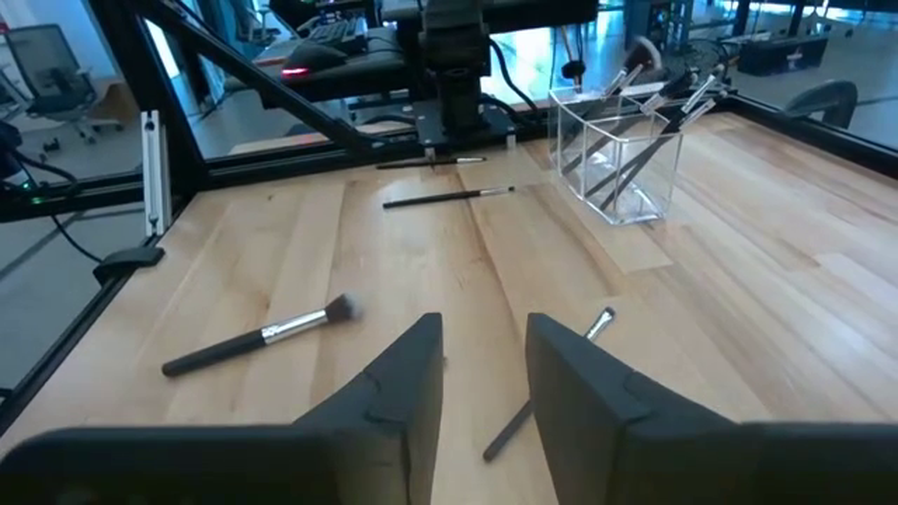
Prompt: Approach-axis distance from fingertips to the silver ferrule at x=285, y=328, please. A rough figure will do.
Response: 19 cm

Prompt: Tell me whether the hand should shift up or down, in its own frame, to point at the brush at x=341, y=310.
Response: down

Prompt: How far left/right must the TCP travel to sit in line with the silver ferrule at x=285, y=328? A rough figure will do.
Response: left 13 cm

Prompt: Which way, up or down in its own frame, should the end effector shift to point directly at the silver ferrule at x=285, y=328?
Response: down

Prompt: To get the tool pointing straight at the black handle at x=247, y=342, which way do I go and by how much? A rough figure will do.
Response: left 15 cm, down 11 cm

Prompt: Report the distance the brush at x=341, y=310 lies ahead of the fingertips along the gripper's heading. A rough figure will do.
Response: 21 cm

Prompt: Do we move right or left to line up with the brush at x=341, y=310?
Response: left

